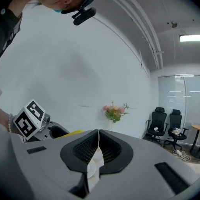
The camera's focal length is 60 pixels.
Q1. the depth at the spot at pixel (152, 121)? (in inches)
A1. 59.9

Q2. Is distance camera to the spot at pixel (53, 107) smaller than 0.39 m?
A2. Yes.

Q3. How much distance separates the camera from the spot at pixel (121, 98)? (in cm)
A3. 63.8

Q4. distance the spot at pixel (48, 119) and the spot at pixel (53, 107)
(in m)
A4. 0.158

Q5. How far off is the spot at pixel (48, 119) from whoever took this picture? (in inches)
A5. 6.2

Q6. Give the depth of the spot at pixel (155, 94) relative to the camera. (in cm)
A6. 172.4

